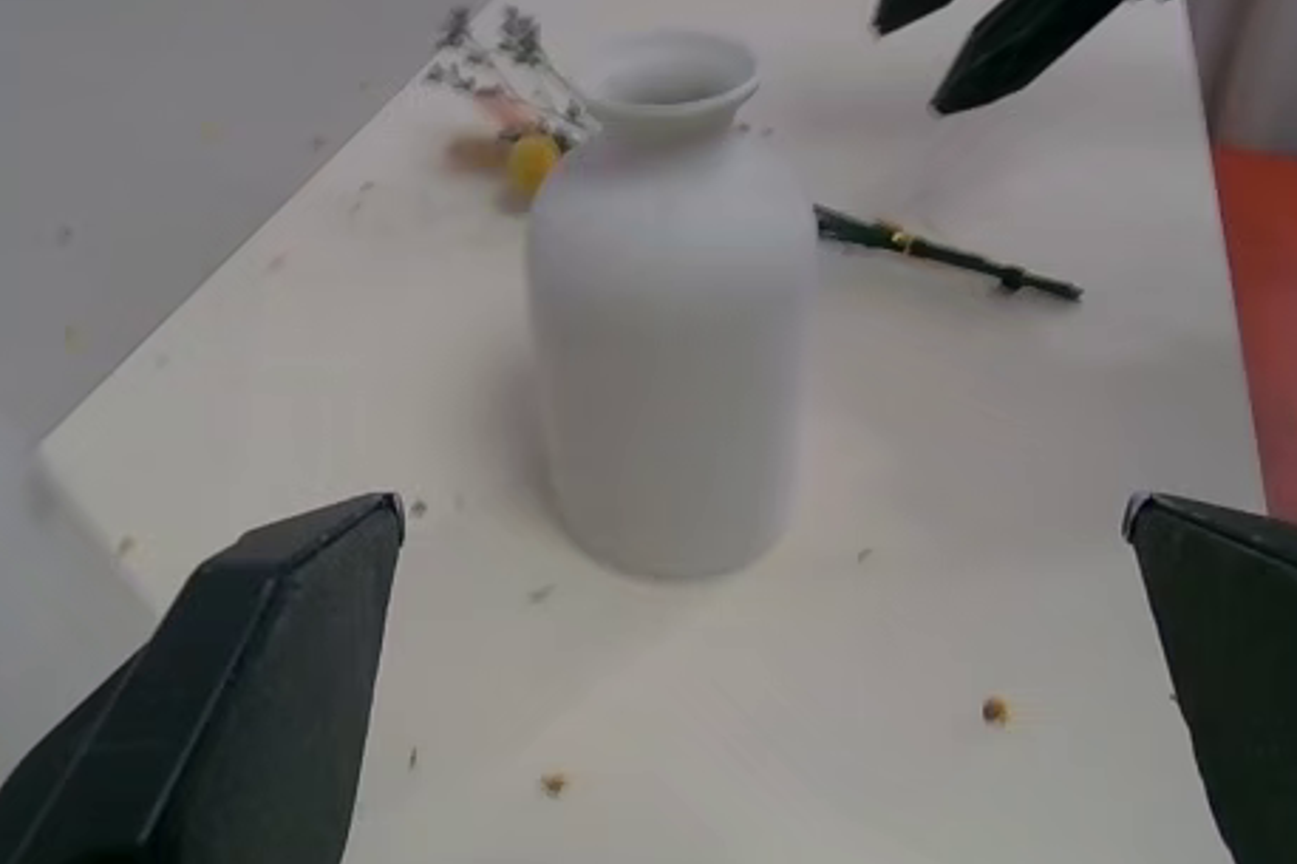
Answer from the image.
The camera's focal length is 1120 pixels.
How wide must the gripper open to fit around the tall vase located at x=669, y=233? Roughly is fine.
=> 0.07 m
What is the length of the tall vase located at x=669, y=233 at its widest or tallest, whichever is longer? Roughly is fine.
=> 0.14 m
